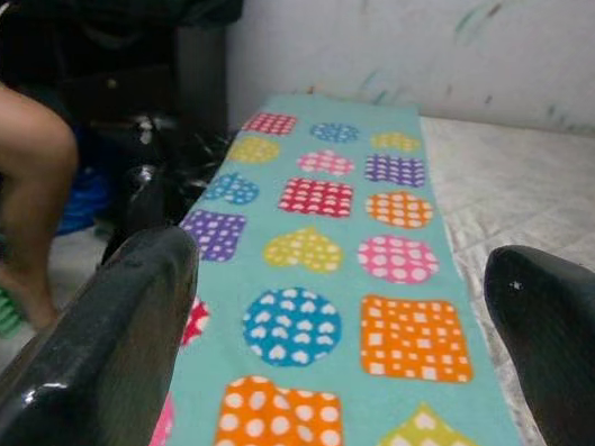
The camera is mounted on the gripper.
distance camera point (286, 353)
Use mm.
521 mm.
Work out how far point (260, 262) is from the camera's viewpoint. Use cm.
66.2 cm.
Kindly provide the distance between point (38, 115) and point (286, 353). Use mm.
570 mm.
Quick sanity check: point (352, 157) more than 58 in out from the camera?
No.
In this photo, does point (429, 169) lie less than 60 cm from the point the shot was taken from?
No.
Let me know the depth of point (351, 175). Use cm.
91.5 cm.
